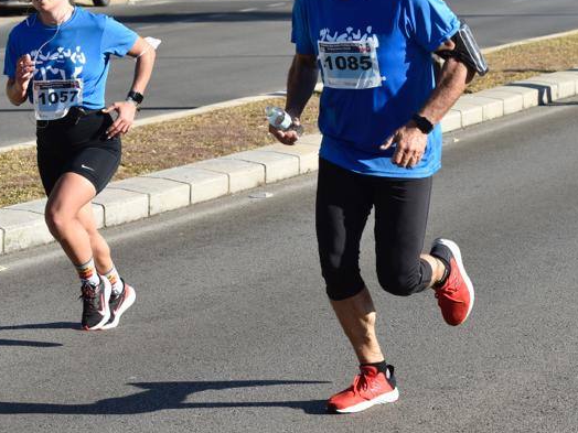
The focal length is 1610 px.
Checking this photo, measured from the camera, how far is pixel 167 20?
26.9 metres

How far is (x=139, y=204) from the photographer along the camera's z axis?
10041 millimetres

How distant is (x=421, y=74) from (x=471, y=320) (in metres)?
1.91

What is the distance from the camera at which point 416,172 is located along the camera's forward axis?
19.3ft

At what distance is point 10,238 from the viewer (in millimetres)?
9063

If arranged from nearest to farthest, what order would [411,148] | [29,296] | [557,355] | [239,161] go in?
[411,148]
[557,355]
[29,296]
[239,161]

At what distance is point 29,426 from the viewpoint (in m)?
5.96

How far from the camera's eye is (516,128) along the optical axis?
46.9 feet

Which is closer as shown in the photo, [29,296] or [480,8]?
[29,296]

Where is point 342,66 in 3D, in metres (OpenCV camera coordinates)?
(0.19, -0.55, 5.83)

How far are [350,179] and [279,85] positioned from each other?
11.6 meters

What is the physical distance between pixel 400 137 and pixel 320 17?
0.58 meters

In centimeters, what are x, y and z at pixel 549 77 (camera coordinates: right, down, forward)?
(273, -145, 1668)

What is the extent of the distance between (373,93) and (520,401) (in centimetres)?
134

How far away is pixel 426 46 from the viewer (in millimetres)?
5757

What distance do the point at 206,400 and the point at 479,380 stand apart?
3.62 feet

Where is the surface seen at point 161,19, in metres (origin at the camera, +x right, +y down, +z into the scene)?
(-2.15, -3.34, 27.19)

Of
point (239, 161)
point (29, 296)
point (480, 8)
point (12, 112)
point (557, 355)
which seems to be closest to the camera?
point (557, 355)

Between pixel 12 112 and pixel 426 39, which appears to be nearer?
pixel 426 39

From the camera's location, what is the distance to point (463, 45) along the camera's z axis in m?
5.71

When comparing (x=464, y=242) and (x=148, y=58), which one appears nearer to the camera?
(x=148, y=58)

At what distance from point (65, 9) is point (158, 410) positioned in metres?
2.07

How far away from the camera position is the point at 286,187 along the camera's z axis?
1127 centimetres
